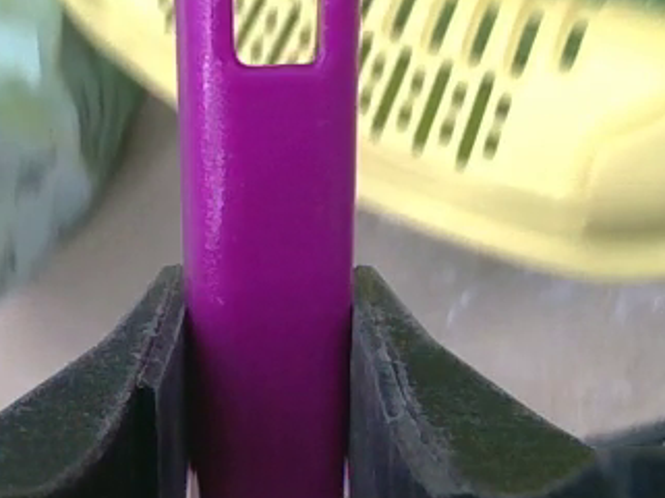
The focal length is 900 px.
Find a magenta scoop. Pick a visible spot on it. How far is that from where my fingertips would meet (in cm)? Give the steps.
Where the fingertips would meet: pixel (270, 287), depth: about 15.0 cm
Magenta scoop: pixel (266, 158), depth: about 10.6 cm
Ahead = object depth - fingertip depth = 10.6 - 15.0 = -4.4 cm
Right of the fingertips: about 0.0 cm
Down from the fingertips: about -1.9 cm
Distance = sqrt(ahead^2 + right^2 + down^2) = sqrt((-4.4)^2 + 0.0^2 + (-1.9)^2) = 4.8 cm
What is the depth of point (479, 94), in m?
0.25
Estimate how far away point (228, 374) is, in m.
0.12
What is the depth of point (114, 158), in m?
0.42
